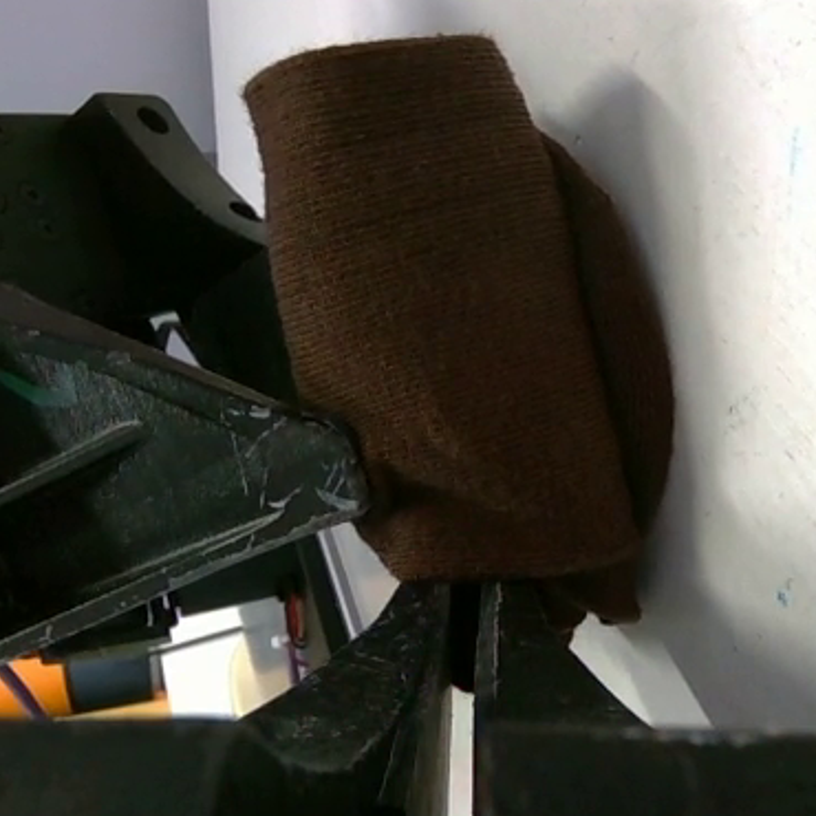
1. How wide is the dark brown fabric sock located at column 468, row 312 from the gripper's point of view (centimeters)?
About 5.1 centimeters, judging by the image.
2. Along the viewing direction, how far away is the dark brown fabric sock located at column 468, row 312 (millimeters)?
113 millimeters, roughly.
